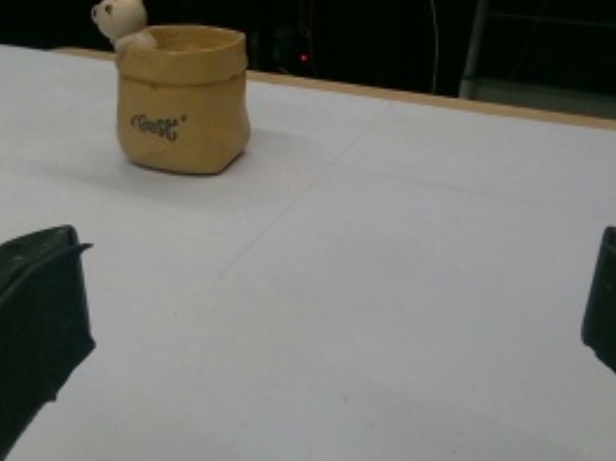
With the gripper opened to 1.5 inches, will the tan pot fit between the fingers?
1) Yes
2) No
2
